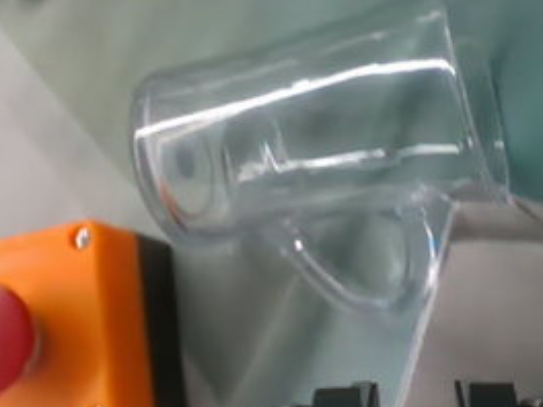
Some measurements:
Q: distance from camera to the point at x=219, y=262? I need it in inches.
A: 16.1 in.
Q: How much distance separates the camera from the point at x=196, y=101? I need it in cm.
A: 35.6 cm.
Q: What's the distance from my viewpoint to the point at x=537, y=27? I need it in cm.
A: 38.2 cm.
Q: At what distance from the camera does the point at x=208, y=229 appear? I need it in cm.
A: 36.6 cm.
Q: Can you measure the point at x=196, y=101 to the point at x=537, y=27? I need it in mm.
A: 148 mm.
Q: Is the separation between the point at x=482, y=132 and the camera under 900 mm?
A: Yes.
